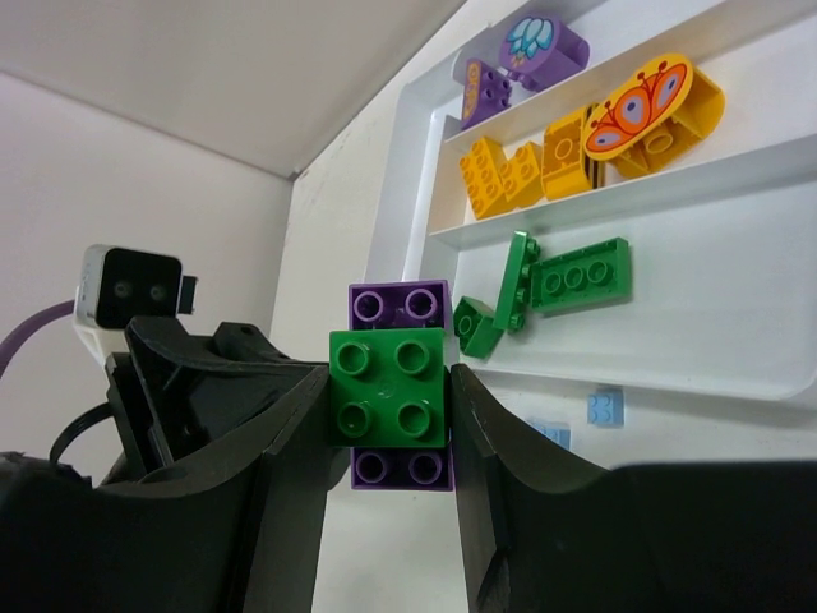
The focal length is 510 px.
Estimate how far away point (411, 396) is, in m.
0.134
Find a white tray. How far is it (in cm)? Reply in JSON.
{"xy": [719, 322], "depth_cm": 23.2}
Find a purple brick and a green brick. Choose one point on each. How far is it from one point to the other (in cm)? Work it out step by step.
Purple brick: pixel (487, 96), depth ≈ 38.2 cm
Green brick: pixel (387, 392), depth ≈ 13.5 cm
Gap across the image ≈ 19.5 cm
Depth gap = 38.2 - 13.5 = 24.7 cm
Distance = √(gap across the image² + depth gap²) = √(19.5² + 24.7²) = 31.5 cm
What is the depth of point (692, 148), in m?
0.261
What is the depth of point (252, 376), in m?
0.192
